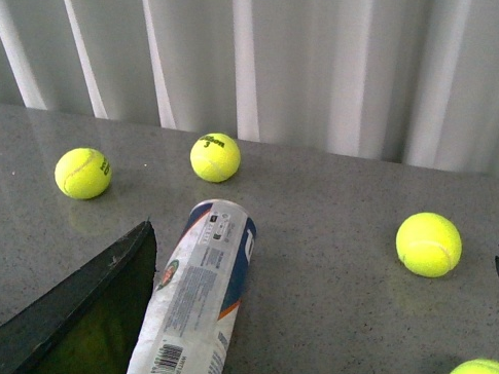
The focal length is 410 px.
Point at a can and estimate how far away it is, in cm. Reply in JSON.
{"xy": [184, 339], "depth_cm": 30.7}
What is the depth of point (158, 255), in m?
0.47
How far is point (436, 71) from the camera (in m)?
0.56
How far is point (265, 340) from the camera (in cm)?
38.2
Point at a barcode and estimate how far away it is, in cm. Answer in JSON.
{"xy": [164, 370], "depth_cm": 28.5}
